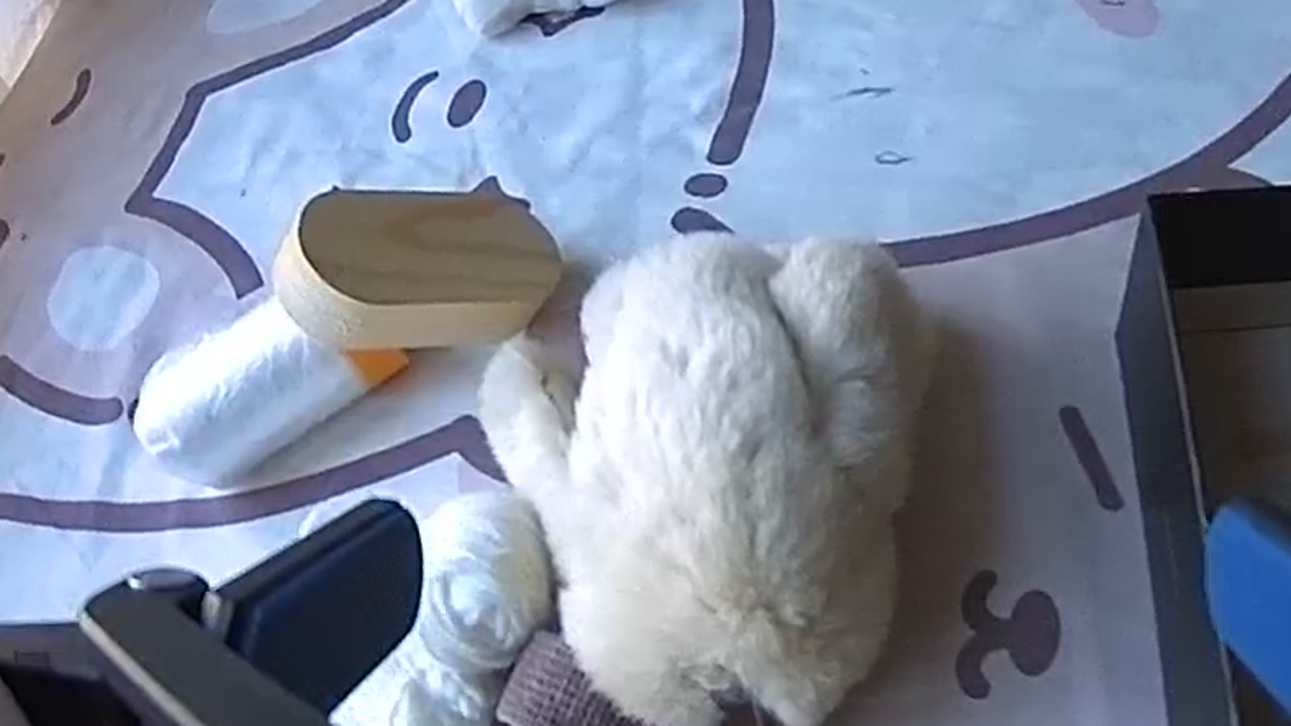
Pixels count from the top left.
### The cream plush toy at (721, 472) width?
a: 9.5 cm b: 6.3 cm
a

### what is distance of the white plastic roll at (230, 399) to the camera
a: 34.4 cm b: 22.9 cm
a

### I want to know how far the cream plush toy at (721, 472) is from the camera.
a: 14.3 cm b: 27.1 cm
b

